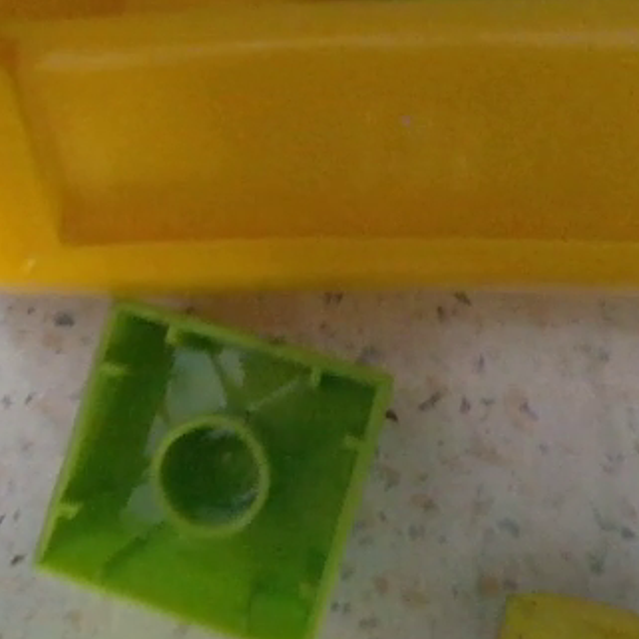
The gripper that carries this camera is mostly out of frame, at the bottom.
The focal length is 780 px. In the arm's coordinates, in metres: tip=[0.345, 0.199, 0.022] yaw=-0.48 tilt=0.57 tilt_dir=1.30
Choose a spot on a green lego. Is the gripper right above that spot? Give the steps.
Green lego: pixel (215, 480)
Spot straight below the gripper: (233, 635)
Offset right in the image ≈ -0.003 m
Offset up in the image ≈ 0.019 m
Image right, in the arm's axes = (cos(yaw), sin(yaw)) = (cos(-0.48), sin(-0.48)) = (0.887, -0.462)
Image up, in the arm's axes = (-sin(yaw), cos(yaw)) = (0.462, 0.887)
Move = offset right * image right + offset up * image up = -0.003 * (0.887, -0.462) + 0.019 * (0.462, 0.887) = (0.006, 0.018) m
Target = tip + move = (0.345, 0.199) + (0.006, 0.018) = (0.351, 0.217) m
Distance to move = sqrt(0.006^2 + 0.018^2) = 0.019 m
Lined up (within 0.02 m)? 0.019 < 0.02, so yes
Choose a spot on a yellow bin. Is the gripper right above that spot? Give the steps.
Yellow bin: pixel (379, 122)
Spot straight below the gripper: (233, 635)
Offset right in the image ≈ 0.017 m
Offset up in the image ≈ 0.049 m
Image right, in the arm's axes = (cos(yaw), sin(yaw)) = (cos(-0.48), sin(-0.48)) = (0.887, -0.462)
Image up, in the arm's axes = (-sin(yaw), cos(yaw)) = (0.462, 0.887)
Move = offset right * image right + offset up * image up = 0.017 * (0.887, -0.462) + 0.049 * (0.462, 0.887) = (0.038, 0.036) m
Target = tip + move = (0.345, 0.199) + (0.038, 0.036) = (0.383, 0.235) m
Distance to move = sqrt(0.038^2 + 0.036^2) = 0.052 m
Lined up (within 0.02 m)? 0.052 >= 0.02, so no
